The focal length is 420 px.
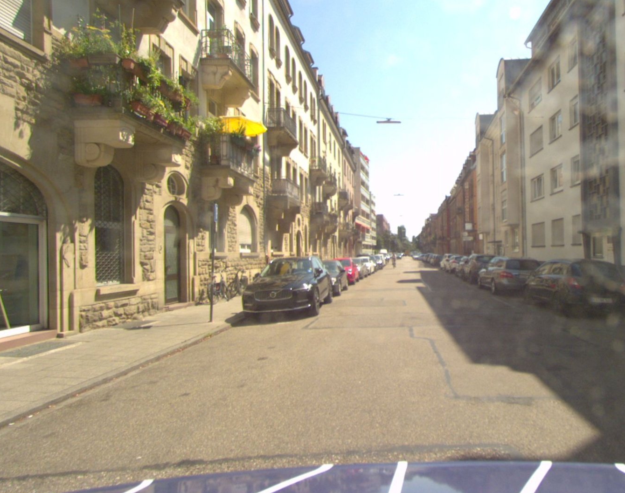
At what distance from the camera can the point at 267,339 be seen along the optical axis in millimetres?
9398

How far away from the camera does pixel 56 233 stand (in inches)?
370

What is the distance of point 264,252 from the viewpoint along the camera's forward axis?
21.7 metres

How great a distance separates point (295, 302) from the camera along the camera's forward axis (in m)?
10.9

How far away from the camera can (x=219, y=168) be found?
14.9m

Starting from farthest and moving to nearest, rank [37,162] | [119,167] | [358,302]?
[358,302], [119,167], [37,162]

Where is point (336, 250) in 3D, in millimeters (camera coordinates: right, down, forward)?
(3129, 439, 46420)

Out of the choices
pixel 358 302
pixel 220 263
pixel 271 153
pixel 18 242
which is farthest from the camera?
pixel 271 153

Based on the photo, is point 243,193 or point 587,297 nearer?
point 587,297

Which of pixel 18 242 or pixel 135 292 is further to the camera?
pixel 135 292

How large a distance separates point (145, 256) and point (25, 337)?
3458 millimetres

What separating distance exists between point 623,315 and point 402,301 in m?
6.74

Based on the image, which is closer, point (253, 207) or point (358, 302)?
point (358, 302)

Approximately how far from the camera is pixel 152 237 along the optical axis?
1237 cm

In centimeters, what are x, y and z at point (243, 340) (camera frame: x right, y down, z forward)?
(-134, 200, 956)

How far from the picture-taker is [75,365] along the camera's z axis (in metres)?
7.77

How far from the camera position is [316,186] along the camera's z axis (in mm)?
35713

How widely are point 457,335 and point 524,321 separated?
264 centimetres

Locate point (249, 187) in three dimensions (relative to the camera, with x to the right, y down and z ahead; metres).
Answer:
(-2.16, -2.21, 16.98)

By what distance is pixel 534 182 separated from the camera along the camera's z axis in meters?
24.1

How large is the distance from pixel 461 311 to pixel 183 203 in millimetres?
8980

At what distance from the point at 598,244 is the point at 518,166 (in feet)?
39.1

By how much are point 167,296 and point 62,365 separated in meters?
6.03
